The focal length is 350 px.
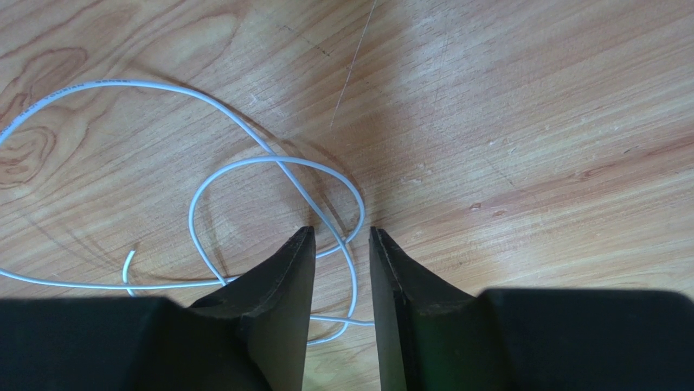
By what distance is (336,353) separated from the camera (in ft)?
0.68

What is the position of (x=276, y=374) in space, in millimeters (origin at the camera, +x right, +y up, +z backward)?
(-14, -37, -71)

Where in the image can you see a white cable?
[244, 163]

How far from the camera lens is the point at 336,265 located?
16.6 centimetres

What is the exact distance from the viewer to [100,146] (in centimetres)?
13.2

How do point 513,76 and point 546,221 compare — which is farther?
point 546,221

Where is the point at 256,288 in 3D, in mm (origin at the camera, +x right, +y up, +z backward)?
(-20, -22, -80)

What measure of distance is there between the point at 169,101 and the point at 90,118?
1.25 inches

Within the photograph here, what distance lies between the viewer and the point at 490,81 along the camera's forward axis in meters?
0.12

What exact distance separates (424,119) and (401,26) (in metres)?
0.03

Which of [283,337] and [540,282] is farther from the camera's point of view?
[540,282]

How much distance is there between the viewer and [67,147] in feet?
0.43

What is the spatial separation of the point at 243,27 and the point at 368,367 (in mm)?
199

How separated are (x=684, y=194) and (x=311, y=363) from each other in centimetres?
20.3

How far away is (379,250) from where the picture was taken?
111 mm

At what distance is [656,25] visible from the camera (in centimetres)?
10.6

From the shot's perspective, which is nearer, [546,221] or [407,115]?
[407,115]

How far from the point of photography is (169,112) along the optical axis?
0.12 meters
